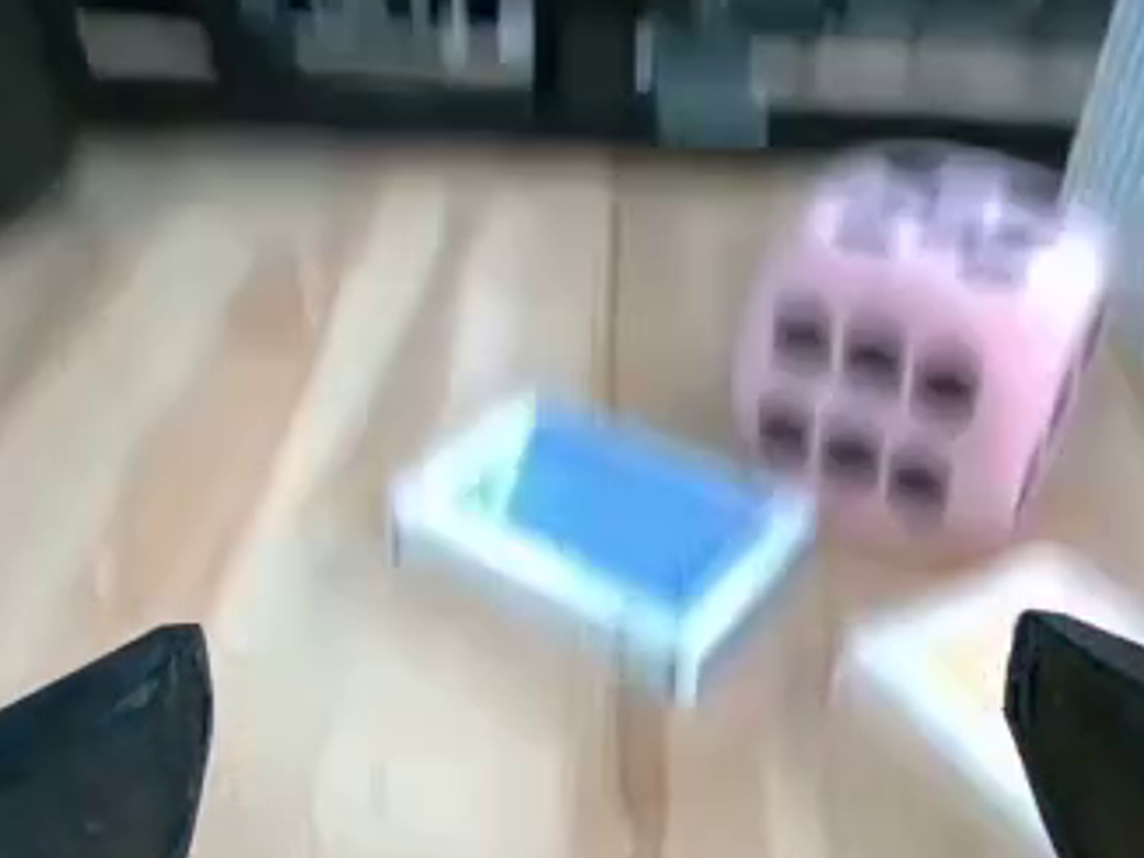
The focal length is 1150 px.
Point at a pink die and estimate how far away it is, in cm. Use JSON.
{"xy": [928, 302], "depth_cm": 27.3}
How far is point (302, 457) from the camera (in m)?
0.34
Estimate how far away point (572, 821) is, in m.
0.24
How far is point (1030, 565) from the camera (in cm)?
27.8
